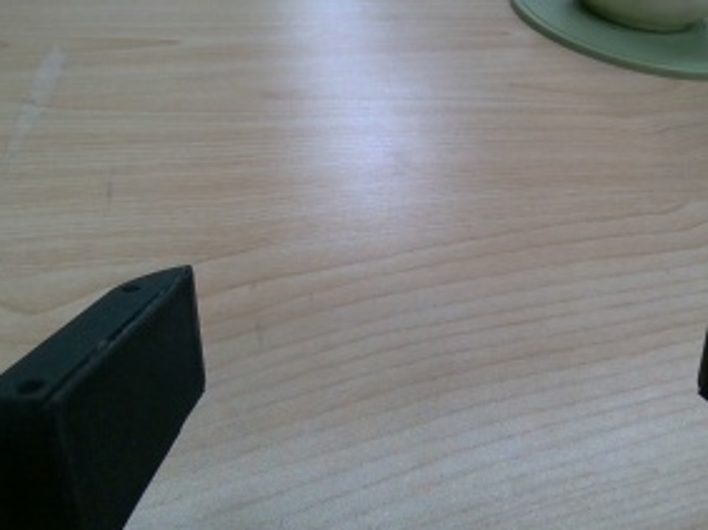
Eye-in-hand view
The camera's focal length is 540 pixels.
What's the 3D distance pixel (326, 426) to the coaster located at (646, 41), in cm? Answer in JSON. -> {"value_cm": 28.8}
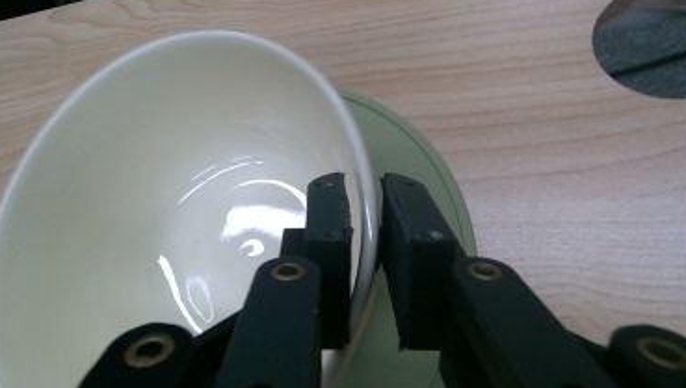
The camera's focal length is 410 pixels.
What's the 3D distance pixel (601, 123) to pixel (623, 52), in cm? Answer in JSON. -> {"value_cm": 3.0}
